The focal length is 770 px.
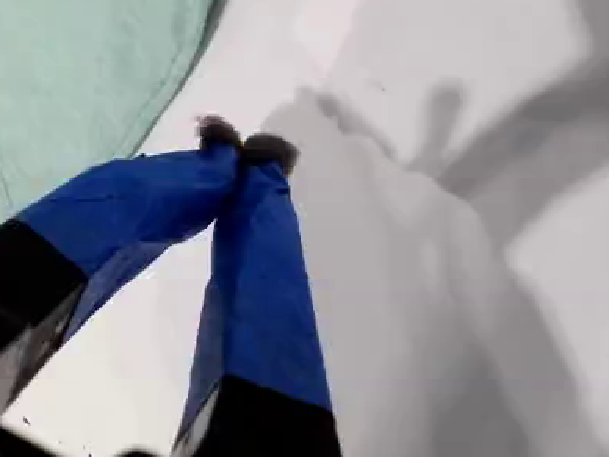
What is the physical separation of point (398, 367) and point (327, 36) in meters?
0.097

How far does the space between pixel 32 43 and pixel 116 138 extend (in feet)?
0.210

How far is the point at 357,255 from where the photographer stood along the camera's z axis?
22.4 centimetres

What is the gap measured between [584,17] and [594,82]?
15 millimetres

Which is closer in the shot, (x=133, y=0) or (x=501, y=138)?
(x=501, y=138)

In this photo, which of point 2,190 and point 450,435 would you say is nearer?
point 450,435

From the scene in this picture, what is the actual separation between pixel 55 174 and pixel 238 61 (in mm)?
100

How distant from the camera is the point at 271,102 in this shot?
0.239 m

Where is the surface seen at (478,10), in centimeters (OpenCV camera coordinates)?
(4.4, -5.6, 20.2)

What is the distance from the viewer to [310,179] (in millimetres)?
232

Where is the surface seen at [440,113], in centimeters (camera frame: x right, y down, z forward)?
(3.6, -3.1, 20.8)

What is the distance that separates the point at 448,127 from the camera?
207 mm

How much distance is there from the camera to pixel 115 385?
0.939 feet

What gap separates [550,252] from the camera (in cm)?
19.4

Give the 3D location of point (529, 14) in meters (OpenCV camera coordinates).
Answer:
(0.054, -0.052, 0.195)

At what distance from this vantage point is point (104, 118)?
0.926 ft

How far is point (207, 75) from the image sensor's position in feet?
0.831

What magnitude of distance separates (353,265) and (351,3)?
75mm

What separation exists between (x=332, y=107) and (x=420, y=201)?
0.128 feet

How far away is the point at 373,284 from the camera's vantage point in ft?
0.728

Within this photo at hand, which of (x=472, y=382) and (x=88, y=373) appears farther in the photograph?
(x=88, y=373)
